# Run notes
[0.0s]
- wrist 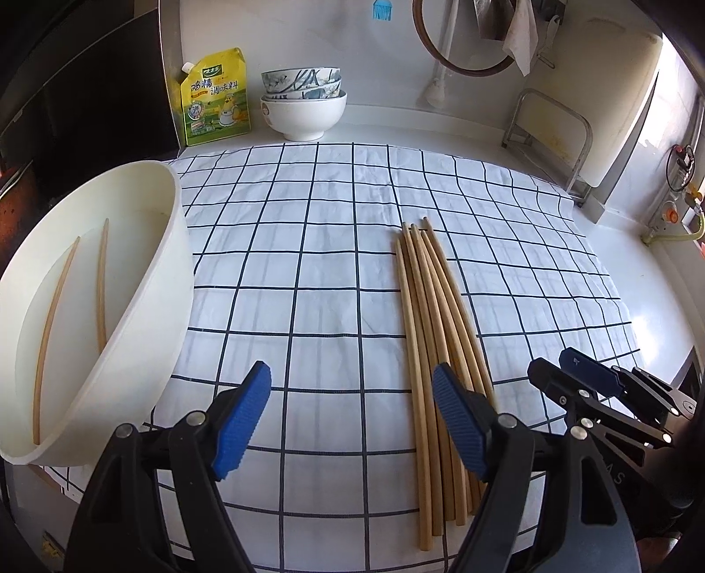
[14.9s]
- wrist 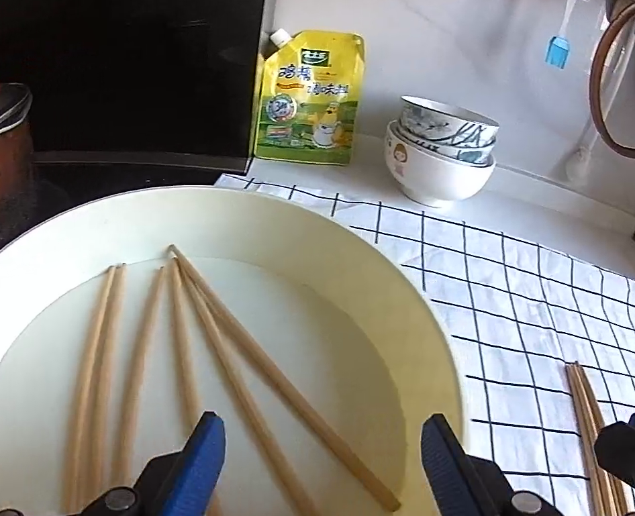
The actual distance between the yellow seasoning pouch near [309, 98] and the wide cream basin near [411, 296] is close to 35.0 centimeters.
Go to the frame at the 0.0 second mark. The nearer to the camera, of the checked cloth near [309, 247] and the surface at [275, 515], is the surface at [275, 515].
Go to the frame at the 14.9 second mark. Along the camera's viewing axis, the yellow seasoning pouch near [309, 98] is 49.3 centimeters out.
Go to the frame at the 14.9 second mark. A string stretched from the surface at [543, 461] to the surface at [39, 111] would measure 66.4 centimeters.
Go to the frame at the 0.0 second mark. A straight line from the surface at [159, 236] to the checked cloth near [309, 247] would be 14.1 centimeters long.
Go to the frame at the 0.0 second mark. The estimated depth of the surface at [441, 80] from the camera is 36.3 centimeters.
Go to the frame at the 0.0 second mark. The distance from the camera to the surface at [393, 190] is 29.1 centimeters.
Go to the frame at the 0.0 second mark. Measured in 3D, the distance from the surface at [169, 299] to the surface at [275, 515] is 13.4 centimeters.
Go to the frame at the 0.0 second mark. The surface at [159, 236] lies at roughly 19.4 centimeters from the camera.
